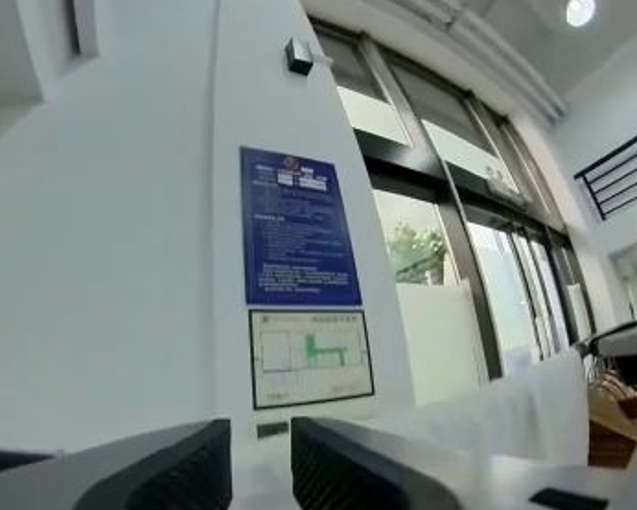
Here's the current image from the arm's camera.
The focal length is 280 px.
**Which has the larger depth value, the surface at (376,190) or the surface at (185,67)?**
The surface at (376,190)

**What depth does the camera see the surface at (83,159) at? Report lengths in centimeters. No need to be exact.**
About 52cm

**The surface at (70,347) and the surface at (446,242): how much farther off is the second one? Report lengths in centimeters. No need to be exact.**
About 132cm

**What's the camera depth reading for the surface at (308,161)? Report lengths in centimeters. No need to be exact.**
About 83cm

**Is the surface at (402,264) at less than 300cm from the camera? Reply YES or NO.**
YES

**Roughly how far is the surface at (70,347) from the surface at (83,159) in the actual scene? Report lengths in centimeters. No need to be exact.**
About 46cm

